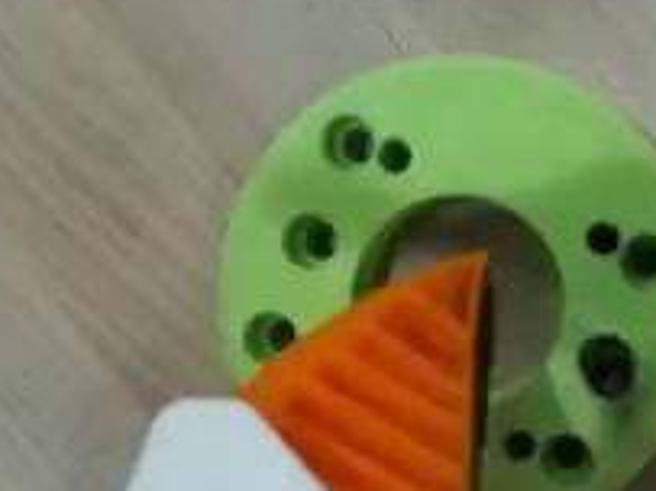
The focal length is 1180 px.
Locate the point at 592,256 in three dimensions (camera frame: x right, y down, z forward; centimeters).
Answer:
(4.4, 0.2, 19.4)

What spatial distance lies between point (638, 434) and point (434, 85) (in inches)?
2.69

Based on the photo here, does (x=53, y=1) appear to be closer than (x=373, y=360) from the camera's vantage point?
No

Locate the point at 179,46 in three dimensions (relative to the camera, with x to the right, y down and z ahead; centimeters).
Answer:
(-2.9, -4.0, 25.1)

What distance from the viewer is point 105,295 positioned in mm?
252

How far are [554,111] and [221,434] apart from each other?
0.079 meters

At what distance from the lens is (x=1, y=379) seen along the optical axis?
257 mm

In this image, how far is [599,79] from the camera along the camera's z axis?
8.99 inches

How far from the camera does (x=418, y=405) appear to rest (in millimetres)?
169

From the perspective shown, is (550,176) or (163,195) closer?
(550,176)

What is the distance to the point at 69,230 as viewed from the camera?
0.836 feet

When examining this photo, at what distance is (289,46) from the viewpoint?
245 mm

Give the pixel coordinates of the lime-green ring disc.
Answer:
(460, 179)

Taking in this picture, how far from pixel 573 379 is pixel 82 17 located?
130 millimetres

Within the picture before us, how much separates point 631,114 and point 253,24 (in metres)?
0.079

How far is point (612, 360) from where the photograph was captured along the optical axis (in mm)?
196

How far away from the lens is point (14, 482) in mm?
255
